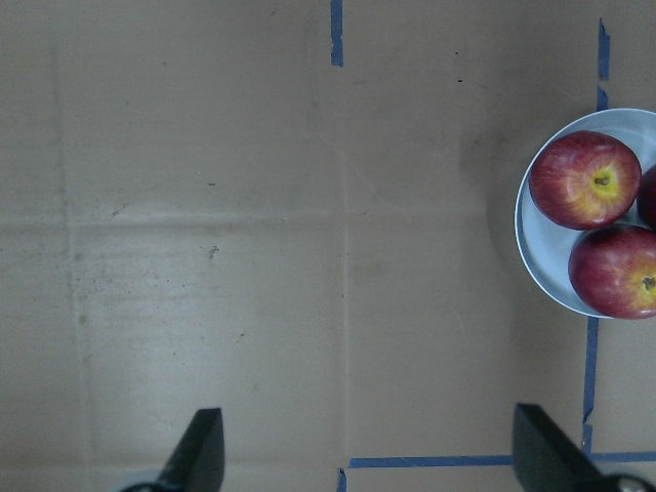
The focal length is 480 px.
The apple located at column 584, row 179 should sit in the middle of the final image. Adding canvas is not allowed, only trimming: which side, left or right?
left
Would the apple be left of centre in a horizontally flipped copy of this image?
yes
